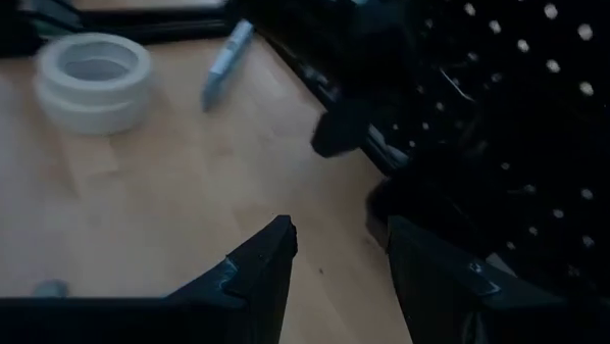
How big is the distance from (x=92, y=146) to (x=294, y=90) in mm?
290

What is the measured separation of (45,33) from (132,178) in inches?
10.47

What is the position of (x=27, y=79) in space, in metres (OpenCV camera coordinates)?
(-0.350, -0.117, 0.416)

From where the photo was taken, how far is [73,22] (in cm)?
46.4

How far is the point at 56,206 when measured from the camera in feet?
1.06

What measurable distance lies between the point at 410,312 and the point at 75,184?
0.37 metres

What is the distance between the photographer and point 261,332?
7.0cm

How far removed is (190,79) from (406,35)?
13.31 inches

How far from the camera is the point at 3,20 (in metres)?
0.41

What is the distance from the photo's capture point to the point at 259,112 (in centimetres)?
47.6

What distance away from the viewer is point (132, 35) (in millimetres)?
502

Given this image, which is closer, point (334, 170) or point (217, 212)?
point (217, 212)

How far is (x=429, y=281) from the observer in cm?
7.6

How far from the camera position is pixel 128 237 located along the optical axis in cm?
32.1

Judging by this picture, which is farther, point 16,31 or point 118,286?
point 16,31

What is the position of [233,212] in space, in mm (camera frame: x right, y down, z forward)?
(-79, 45, 364)

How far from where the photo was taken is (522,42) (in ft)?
0.98

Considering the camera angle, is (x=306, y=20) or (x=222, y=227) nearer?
(x=306, y=20)

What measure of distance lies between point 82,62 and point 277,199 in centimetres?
28.8

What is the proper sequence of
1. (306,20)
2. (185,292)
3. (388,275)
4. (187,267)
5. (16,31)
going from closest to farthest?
(185,292) → (306,20) → (187,267) → (388,275) → (16,31)

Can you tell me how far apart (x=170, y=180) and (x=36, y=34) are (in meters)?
0.29

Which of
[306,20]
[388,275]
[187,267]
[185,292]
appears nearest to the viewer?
[185,292]

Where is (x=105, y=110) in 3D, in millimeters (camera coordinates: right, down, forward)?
(-220, -67, 364)
